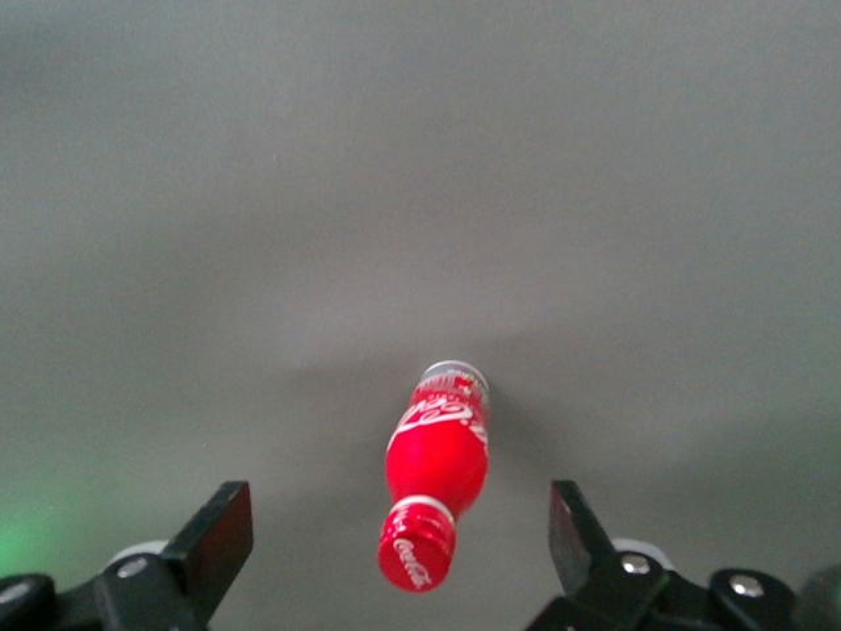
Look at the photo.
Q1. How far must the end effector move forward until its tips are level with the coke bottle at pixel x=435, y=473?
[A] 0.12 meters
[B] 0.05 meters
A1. B

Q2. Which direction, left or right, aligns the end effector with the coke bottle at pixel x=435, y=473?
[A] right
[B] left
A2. A

